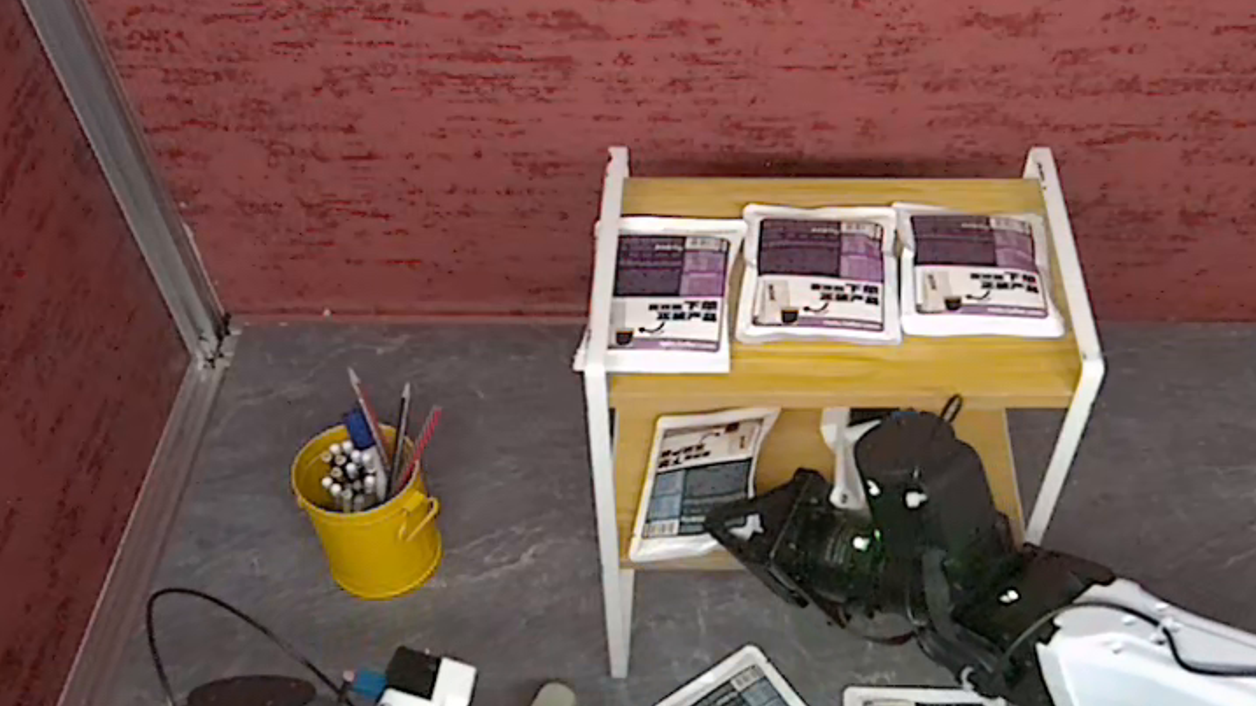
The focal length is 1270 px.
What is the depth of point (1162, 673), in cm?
58.3
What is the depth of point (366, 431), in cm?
99.9
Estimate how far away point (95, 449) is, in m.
1.084
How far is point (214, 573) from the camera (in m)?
1.054
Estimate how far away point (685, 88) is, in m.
1.065
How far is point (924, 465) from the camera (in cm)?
66.8
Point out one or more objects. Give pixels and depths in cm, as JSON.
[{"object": "pens in bucket", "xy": [354, 470], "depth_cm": 90.2}, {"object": "yellow pen bucket", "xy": [393, 547], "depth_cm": 99.7}]
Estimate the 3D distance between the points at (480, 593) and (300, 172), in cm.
41.9
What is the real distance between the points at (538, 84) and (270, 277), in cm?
36.5
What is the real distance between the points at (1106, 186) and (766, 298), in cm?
51.5
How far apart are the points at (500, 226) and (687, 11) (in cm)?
29.2
